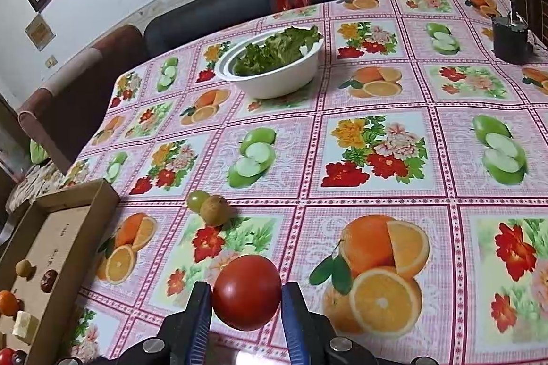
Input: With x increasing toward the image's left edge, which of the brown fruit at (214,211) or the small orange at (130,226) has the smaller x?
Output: The brown fruit.
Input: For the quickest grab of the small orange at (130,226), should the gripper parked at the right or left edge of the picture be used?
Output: Left.
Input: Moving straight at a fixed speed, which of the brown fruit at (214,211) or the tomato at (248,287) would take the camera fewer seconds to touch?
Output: The tomato.
